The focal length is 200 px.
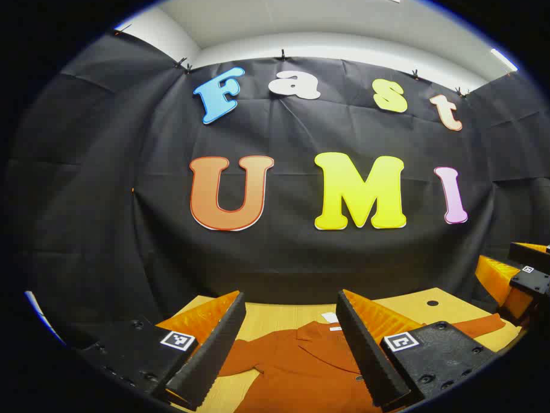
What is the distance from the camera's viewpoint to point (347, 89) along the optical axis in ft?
2.00

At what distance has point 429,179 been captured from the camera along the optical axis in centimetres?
54.4

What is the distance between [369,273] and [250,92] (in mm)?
896

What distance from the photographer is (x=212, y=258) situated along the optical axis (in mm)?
631

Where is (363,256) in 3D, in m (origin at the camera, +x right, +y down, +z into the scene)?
(0.295, 0.192, 0.580)

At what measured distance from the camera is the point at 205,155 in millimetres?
639

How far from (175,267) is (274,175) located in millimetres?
534

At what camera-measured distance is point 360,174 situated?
1.920ft

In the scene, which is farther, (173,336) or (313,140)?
(313,140)

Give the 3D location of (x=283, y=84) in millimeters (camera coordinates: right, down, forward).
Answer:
(19, -555, 633)

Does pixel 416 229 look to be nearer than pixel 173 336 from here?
No

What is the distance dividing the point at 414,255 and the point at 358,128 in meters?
0.57

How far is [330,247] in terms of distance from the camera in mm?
590

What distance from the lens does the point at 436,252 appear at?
538 mm

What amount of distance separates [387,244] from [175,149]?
871mm

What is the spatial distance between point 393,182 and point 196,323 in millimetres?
683

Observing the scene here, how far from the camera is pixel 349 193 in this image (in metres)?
0.58

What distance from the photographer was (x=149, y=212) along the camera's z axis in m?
0.64

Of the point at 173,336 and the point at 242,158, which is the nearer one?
the point at 173,336

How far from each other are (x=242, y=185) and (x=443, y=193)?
76.1cm

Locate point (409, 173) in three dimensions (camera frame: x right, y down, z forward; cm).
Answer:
(47.2, -14.0, 55.8)
